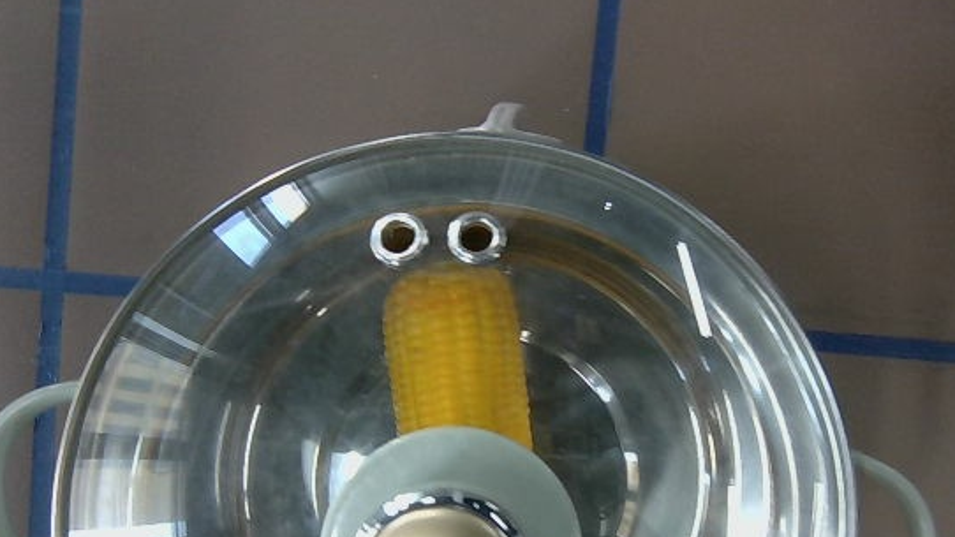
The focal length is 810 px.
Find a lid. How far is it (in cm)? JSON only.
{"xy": [404, 287], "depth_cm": 28.5}
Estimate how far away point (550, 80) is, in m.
0.374
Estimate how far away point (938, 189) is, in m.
0.383
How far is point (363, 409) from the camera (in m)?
0.316
